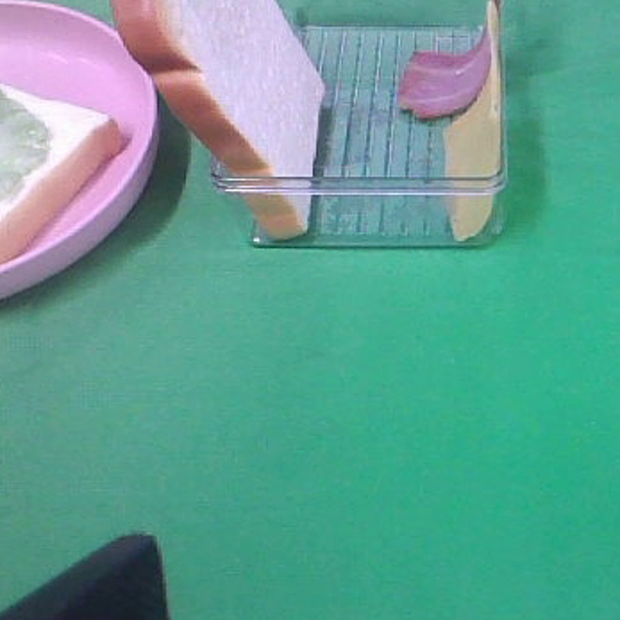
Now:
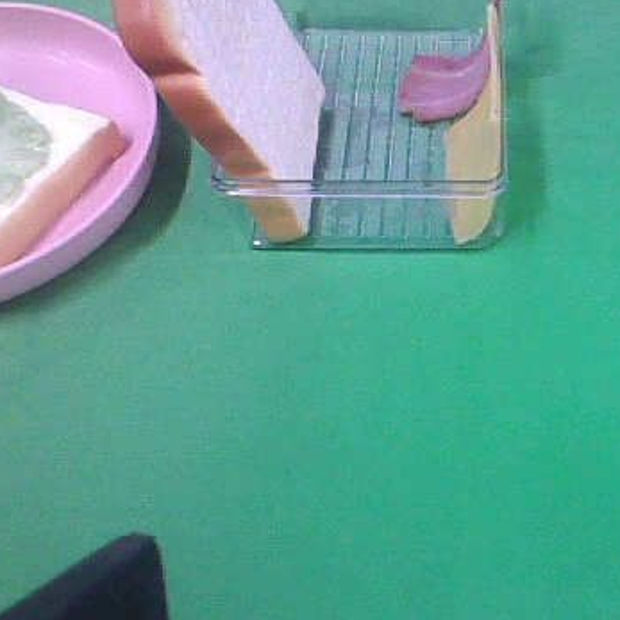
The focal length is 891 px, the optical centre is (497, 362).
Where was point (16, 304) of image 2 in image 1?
[16, 302]
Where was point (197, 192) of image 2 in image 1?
[197, 189]
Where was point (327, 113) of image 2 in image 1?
[327, 110]
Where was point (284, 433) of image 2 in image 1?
[284, 431]
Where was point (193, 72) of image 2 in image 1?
[193, 69]
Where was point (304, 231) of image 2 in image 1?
[304, 228]
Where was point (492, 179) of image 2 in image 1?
[492, 176]
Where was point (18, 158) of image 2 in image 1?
[17, 155]
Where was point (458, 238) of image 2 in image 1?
[457, 235]
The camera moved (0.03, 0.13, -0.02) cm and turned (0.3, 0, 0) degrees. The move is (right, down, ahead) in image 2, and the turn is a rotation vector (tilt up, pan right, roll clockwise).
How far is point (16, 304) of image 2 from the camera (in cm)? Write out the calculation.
In image 1: (16, 302)
Lens distortion: too large to triangulate
Depth by eye ≈ 40.2 cm
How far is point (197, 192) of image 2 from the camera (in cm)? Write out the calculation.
In image 1: (197, 189)
Lens distortion: small
Without the rotation = (197, 189) rotated by (-0.3, 0, 0) degrees = (197, 194)
Shift in y = 194 − 192 = 2 px, too small to triangulate
Depth by eye ≈ 44.3 cm
